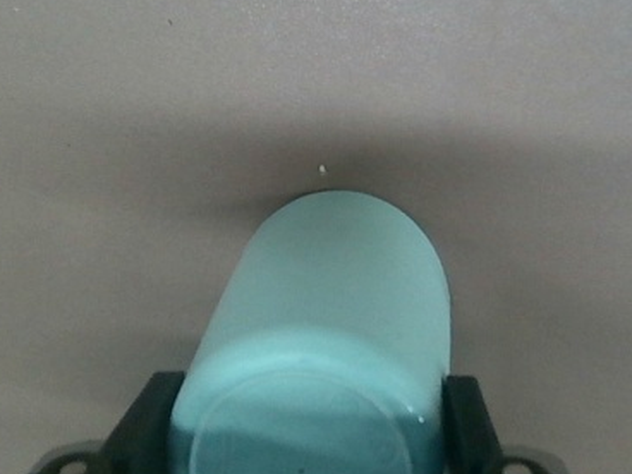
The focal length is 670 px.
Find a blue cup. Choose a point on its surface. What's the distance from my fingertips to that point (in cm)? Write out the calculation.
Where the fingertips would meet: pixel (319, 409), depth ≈ 16.4 cm
Blue cup: pixel (308, 435), depth ≈ 12.7 cm
Ahead = object depth - fingertip depth = 12.7 - 16.4 = -3.7 cm
Right of the fingertips ≈ 0.0 cm
Down from the fingertips ≈ -0.9 cm
Straight-line distance = sqrt(ahead^2 + right^2 + down^2) = sqrt((-3.7)^2 + 0.0^2 + (-0.9)^2) = 3.8 cm
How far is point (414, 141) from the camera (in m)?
0.197
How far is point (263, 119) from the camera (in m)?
0.199
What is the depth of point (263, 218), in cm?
20.4
